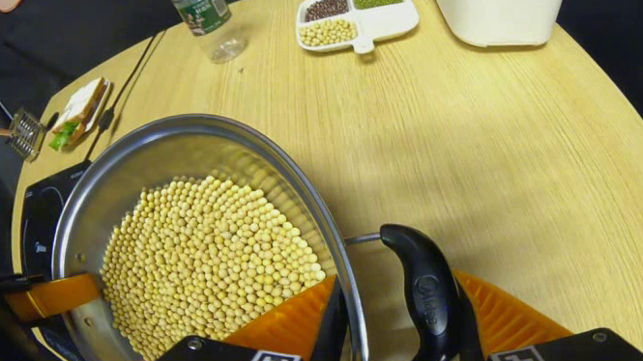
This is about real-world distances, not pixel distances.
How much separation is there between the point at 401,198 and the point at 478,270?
7.9 cm

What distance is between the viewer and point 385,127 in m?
0.25

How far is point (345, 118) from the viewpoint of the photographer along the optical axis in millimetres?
262

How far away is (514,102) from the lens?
0.22 m

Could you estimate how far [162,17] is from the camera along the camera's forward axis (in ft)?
1.75

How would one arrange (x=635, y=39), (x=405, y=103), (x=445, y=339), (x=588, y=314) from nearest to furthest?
(x=445, y=339)
(x=588, y=314)
(x=405, y=103)
(x=635, y=39)

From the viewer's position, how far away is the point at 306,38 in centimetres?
31.6

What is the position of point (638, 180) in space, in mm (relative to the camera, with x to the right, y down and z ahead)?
(251, 12, 152)

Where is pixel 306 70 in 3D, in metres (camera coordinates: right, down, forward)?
(-0.020, -0.128, 0.306)

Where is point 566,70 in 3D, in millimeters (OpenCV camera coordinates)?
(241, -121, 219)

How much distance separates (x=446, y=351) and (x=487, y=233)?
11.8 cm

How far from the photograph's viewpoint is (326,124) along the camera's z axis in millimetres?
264

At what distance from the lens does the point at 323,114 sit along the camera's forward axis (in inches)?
10.65

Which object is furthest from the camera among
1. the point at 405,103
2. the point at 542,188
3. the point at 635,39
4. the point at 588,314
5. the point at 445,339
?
the point at 635,39

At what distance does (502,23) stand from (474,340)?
28.3 centimetres

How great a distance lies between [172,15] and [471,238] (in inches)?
27.90

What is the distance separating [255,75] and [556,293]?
0.36 m

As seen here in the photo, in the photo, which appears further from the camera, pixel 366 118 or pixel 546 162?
pixel 366 118

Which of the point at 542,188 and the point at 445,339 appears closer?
the point at 445,339

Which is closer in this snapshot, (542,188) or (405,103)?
(542,188)

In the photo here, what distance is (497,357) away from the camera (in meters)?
0.06

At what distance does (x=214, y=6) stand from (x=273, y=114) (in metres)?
0.19

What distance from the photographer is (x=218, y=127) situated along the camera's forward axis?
0.617 feet
